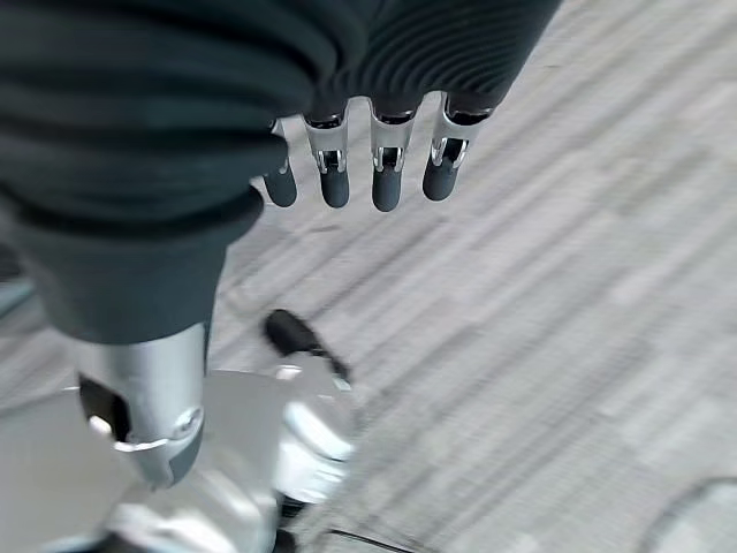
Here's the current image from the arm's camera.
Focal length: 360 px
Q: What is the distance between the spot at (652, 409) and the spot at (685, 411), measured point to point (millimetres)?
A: 56 mm
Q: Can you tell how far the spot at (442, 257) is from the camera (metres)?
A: 0.619 m
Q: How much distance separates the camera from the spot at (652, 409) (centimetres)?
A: 58.6 cm
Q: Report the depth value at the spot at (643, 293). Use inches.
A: 23.8 in
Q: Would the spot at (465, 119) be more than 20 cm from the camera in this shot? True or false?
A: False
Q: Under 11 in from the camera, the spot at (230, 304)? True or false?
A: False
